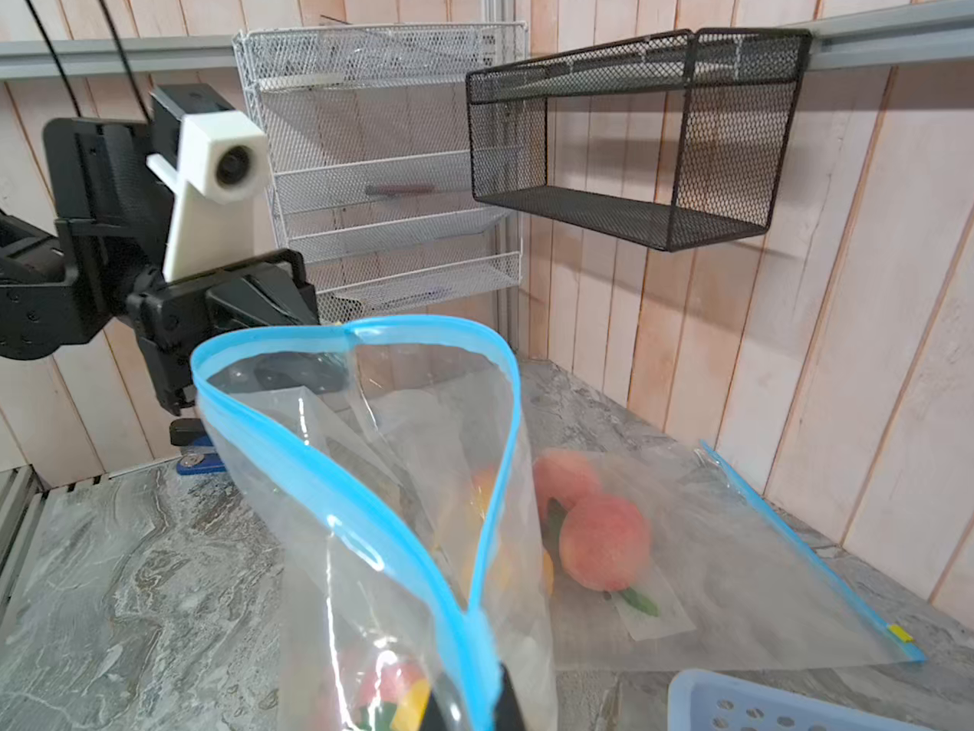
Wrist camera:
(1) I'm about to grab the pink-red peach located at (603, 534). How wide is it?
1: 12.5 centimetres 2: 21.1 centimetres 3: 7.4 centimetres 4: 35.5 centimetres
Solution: 3
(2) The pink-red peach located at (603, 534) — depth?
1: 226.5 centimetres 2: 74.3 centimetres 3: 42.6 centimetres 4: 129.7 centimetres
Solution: 3
